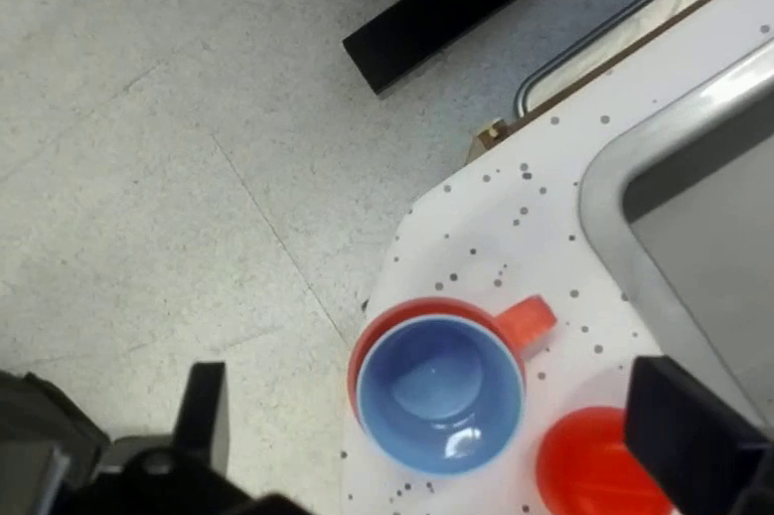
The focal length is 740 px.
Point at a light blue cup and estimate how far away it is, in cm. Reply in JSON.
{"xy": [438, 381], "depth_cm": 27.3}
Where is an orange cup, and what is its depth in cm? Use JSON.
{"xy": [603, 497], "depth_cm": 24.9}
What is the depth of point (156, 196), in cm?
86.8
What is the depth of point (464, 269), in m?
0.288
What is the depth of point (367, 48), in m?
0.813
